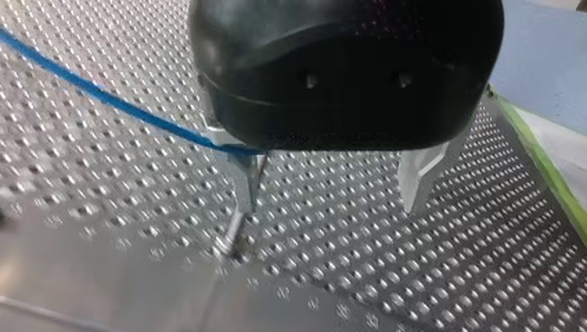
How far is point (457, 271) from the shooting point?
0.34 metres

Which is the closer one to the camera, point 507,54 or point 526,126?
point 526,126

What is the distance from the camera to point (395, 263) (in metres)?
0.32

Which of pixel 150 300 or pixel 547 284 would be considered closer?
pixel 150 300

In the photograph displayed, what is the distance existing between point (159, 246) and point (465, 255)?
0.26 meters

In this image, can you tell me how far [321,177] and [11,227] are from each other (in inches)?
9.19

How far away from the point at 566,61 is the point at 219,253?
3.499 ft

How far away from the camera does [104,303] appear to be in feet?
0.71

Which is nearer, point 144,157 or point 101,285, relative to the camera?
point 101,285

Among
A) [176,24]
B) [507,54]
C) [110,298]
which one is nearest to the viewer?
[110,298]

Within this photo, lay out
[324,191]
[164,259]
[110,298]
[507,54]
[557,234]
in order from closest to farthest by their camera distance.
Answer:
[110,298] < [164,259] < [324,191] < [557,234] < [507,54]

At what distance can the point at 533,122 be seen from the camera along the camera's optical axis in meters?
0.77

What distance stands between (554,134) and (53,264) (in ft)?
2.62

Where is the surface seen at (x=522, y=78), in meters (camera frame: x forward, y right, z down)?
(1.026, 0.545, -0.245)

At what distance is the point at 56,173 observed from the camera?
0.27 m

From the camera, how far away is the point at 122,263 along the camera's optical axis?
0.24m

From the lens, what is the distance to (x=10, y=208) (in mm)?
239

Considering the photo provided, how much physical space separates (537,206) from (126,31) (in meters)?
0.51

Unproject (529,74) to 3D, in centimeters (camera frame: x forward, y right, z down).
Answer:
(102.6, 56.2, -25.6)

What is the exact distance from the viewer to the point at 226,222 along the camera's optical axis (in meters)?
0.29

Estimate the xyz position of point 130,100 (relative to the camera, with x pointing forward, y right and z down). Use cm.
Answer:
(36.5, -14.5, -6.8)

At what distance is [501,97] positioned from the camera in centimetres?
81.9

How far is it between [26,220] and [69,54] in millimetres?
208
